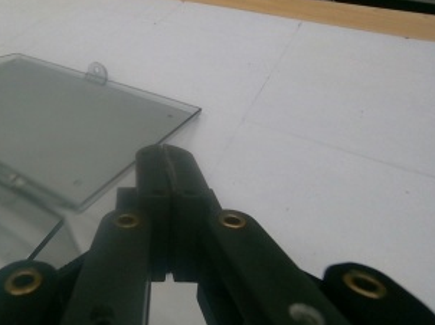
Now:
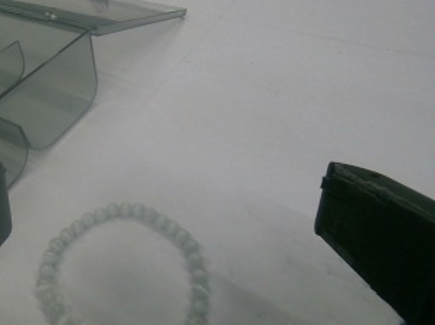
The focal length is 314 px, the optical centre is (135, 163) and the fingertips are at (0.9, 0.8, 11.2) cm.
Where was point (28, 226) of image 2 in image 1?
out of view
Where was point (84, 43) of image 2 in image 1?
[61, 238]
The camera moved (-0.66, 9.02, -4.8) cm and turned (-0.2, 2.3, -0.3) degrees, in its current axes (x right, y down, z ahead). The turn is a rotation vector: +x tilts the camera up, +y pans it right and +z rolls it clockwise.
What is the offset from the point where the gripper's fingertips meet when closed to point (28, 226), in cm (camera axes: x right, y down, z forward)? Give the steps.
In image 1: out of view, so can't triangulate
Depth by eye ≈ 14.0 cm
Right of the camera = (x − centre x) × depth ÷ focal length = (28 − 135) × 14.0 ÷ 314 = -4.8 cm
Down from the camera = (y − centre y) × depth ÷ focal length = (226 − 163) × 14.0 ÷ 314 = 2.8 cm
From the fingertips = (right, down, depth) − fingertips = (-4.8, 2.8, 14.0) − (0.9, 0.8, 11.2) = (-5.7, 2.0, 2.8) cm
If I closed now, would that point be between the fingertips? no
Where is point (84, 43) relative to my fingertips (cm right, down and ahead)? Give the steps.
In image 1: (61, 238)
Lens distortion: small
With the camera's turn undone = (61, 238) rotated by (0.2, -2.3, 0.3) degrees = (47, 237)
Shift in y = 237 − 43 = 194 px
Pixels from centre = 237 − 163 = 74 px
Depth = (focal length × move down − pixels from centre × move ahead) ÷ shift = (314 × 9.02 − 74 × (-4.8)) ÷ 194 = (2832.28 − (-355.2)) ÷ 194 = 3187.48 ÷ 194 = 16.4 cm
Right of the camera = (x − centre x) × depth ÷ focal length = (84 − 135) × 16.4 ÷ 314 = -2.7 cm
Down from the camera = (y − centre y) × depth ÷ focal length = (43 − 163) × 16.4 ÷ 314 = -6.3 cm
From the fingertips = (right, down, depth) − fingertips = (-2.7, -6.3, 16.4) − (0.9, 0.8, 11.2) = (-3.6, -7.1, 5.2) cm
If I closed now, would that point be between the fingertips? no
